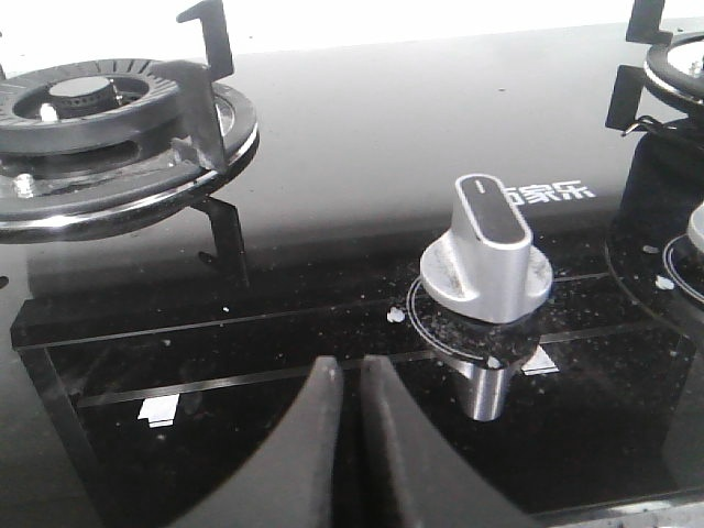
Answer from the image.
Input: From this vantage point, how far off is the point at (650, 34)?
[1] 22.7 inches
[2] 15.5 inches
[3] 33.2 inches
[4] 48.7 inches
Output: [2]
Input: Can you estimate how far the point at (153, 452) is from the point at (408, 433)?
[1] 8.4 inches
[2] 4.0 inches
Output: [2]
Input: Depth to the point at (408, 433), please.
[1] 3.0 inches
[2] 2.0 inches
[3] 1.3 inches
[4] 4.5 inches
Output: [1]
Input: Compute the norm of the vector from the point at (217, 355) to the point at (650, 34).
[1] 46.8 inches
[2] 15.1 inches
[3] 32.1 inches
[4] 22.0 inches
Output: [2]
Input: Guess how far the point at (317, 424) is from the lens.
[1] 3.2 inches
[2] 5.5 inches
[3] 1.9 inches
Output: [1]
